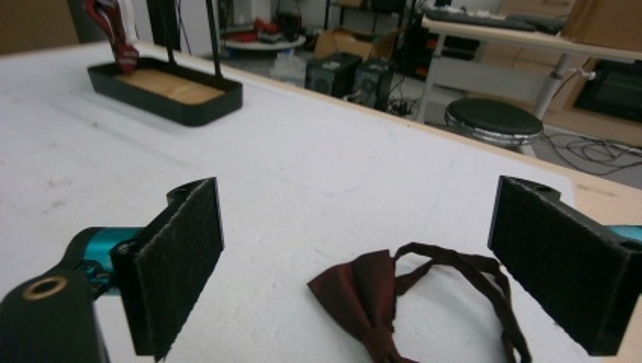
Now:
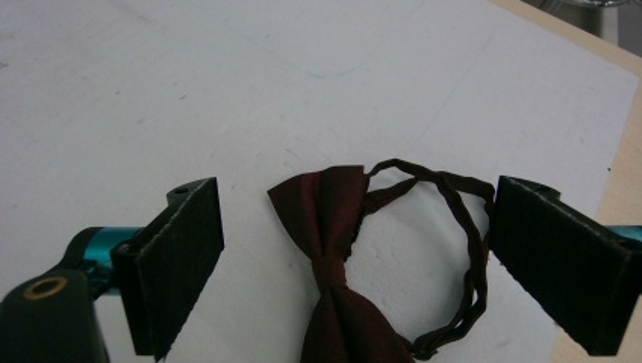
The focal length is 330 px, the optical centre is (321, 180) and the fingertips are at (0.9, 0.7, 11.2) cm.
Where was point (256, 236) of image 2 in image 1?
[303, 326]
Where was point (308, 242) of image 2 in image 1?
[356, 319]
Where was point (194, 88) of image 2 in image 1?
[228, 209]
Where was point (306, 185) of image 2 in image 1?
[342, 272]
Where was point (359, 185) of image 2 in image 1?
[389, 264]
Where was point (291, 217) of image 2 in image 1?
[334, 301]
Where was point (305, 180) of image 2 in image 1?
[340, 269]
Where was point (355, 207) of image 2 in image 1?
[390, 283]
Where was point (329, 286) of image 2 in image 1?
[386, 352]
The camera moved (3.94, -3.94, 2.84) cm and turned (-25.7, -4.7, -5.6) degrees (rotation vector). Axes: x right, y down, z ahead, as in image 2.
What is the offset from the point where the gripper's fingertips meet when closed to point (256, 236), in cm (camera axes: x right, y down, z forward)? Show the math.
In image 1: (303, 326)
Lens distortion: small
Without the rotation = (303, 326) rotated by (25.7, 4.7, 5.6) degrees = (325, 169)
Disparity in x = 325 − 256 = 69 px
Pixels from centre = 325 − 321 = 4 px
Depth = (focal length × move right − pixels from centre × move ahead) / disparity = (330 × 3.94 − 4 × 2.84) / 69 = (1300.2 − 11.36) / 69 = 1288.84 / 69 = 18.7 cm
Right of the camera = (x − centre x) × depth / focal length = (256 − 321) × 18.7 / 330 = -3.7 cm
Down from the camera = (y − centre y) × depth / focal length = (236 − 180) × 18.7 / 330 = 3.2 cm
Offset = (right, down, depth) − fingertips = (-3.7, 3.2, 18.7) − (0.9, 0.7, 11.2) = (-4.6, 2.5, 7.5) cm
If I closed now, would that point be between the fingertips? no
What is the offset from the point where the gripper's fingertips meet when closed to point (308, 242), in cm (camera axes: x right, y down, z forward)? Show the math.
In image 1: (356, 319)
Lens distortion: small
Without the rotation = (356, 319) rotated by (25.7, 4.7, 5.6) degrees = (374, 168)
Disparity in y = 168 − 242 = -74 px
Pixels from centre = 168 − 180 = -12 px
Depth = (focal length × move down − pixels from centre × move ahead) / disparity = (330 × (-3.94) − (-12) × 2.84) / (-74) = (-1300.2 − (-34.08)) / (-74) = -1266.12 / (-74) = 17.1 cm
Right of the camera = (x − centre x) × depth / focal length = (308 − 321) × 17.1 / 330 = -0.7 cm
Down from the camera = (y − centre y) × depth / focal length = (242 − 180) × 17.1 / 330 = 3.2 cm
Offset = (right, down, depth) − fingertips = (-0.7, 3.2, 17.1) − (0.9, 0.7, 11.2) = (-1.6, 2.5, 5.9) cm
If I closed now, would that point be between the fingertips? no
